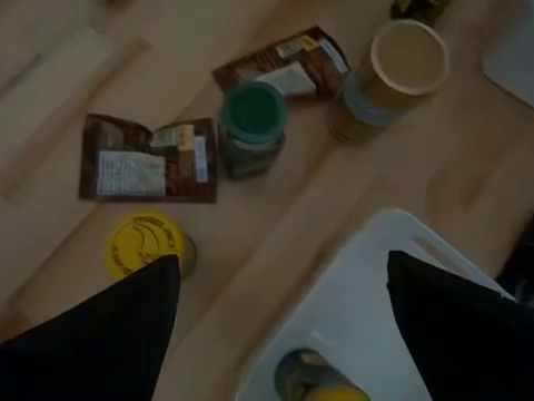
Suppose the lid @ (254, 111) is moved to where the brown packet @ (142, 166) now sits. Which way does it go in the image, right or left? Answer: left
To back away from the brown packet @ (142, 166), should the gripper move toward the left or right side of the image? Answer: right
